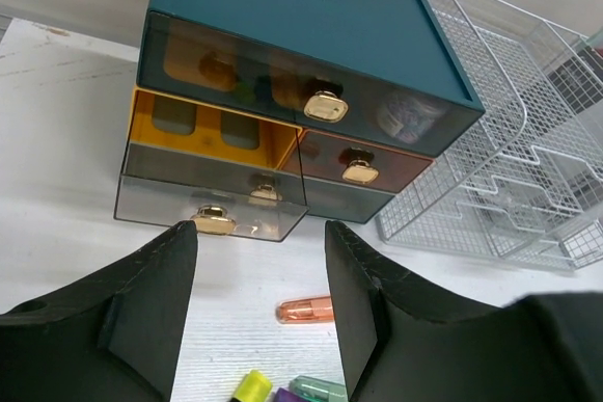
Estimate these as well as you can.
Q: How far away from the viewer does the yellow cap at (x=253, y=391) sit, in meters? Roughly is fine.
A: That's 0.38 m.
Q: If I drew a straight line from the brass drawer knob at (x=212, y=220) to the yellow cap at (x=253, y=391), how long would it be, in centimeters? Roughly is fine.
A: They're about 17 cm apart.
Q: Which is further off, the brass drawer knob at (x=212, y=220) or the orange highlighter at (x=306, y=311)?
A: Looks like the orange highlighter.
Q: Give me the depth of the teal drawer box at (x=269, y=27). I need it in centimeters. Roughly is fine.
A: Depth: 34 cm.
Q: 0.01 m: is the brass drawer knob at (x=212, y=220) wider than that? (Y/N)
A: Y
